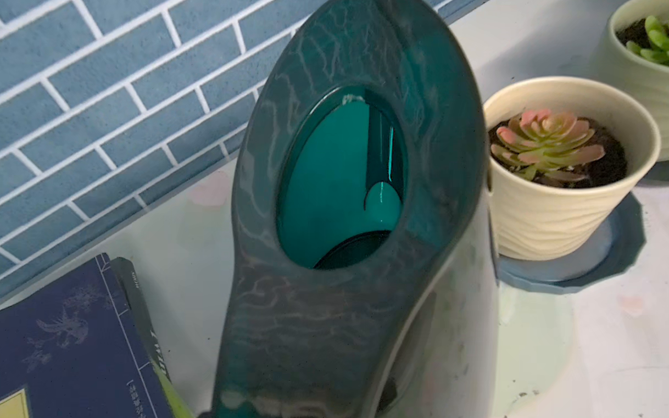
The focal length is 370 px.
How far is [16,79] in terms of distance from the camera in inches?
10.48

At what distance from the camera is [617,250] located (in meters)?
0.34

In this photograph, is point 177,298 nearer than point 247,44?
Yes

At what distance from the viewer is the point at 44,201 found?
0.35 m

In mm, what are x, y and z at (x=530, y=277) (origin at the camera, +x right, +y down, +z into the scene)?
(153, 52, 336)

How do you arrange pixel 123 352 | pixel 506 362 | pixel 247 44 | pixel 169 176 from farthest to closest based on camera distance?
pixel 169 176 → pixel 247 44 → pixel 506 362 → pixel 123 352

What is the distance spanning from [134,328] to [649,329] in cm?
38.5

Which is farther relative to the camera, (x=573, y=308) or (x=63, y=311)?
(x=573, y=308)

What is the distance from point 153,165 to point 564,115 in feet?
1.27

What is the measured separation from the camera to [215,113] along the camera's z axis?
409mm

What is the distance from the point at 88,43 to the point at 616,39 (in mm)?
431

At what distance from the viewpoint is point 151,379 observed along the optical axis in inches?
9.69

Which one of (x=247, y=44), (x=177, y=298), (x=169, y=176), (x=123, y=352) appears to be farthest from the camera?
(x=169, y=176)

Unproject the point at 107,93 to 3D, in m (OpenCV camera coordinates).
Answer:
(-0.220, -0.105, 0.322)

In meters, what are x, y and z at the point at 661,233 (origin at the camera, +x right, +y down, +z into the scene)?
(0.258, 0.018, 0.359)

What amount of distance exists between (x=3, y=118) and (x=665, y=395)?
0.55 m

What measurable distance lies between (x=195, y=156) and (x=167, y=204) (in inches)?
2.58

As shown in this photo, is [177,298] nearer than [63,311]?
No

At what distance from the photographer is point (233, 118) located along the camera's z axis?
42.9cm

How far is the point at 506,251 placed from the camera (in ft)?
1.11

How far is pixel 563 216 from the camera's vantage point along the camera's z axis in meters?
0.28

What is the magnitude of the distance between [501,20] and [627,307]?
1.169 feet

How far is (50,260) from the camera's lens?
394mm
